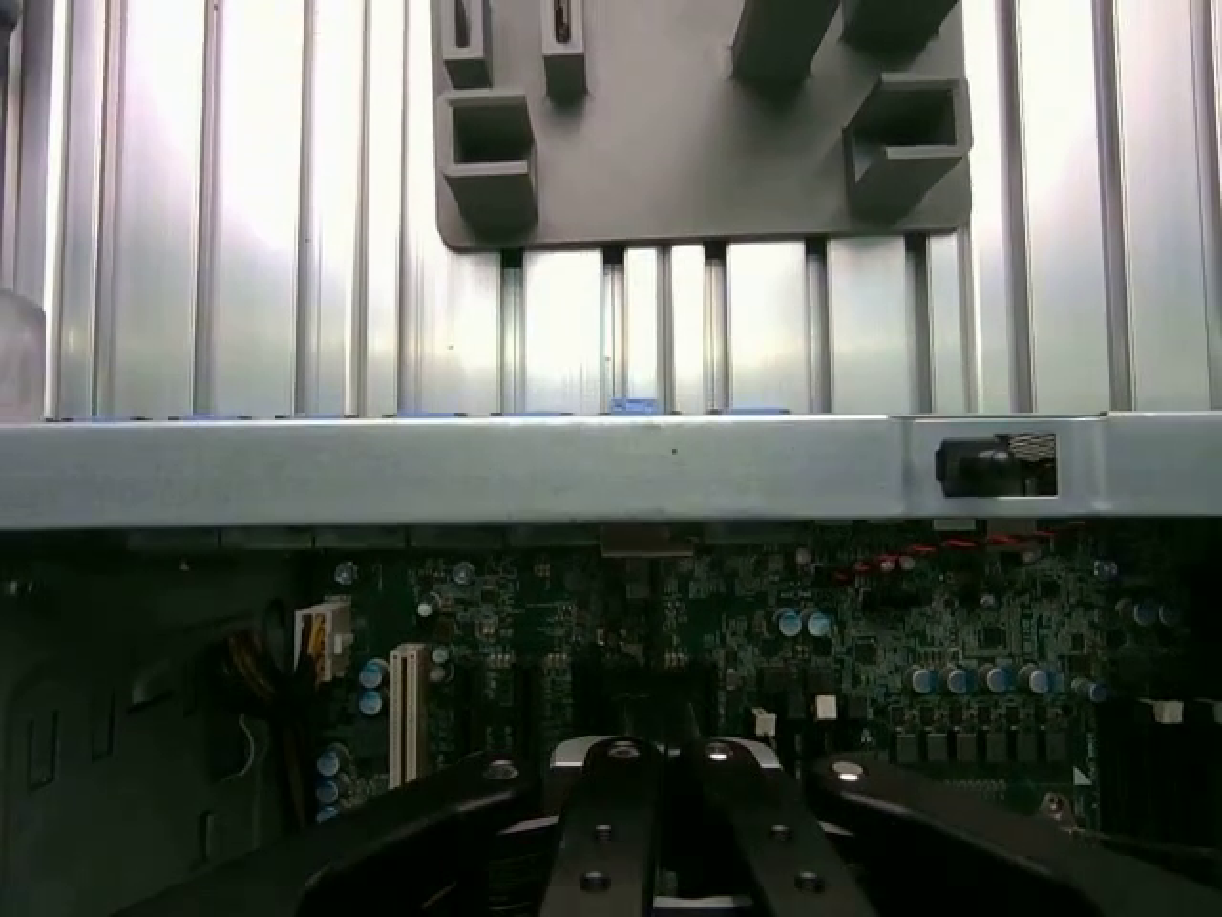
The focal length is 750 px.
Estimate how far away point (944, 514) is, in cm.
11.9
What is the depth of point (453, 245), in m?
0.291
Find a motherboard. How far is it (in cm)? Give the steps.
Position in the image: (961, 650)
Edge pixels: (332, 668), (1164, 674)
Apparent size = sqrt((1164 - 332)**2 + (674 - 668)**2) = 832 px
True size ~ 29.0 cm
Distance from the camera = focal length * true size / apparent size = 750 * 29.0 / 832 = 26.1 cm
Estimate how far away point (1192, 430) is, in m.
0.119
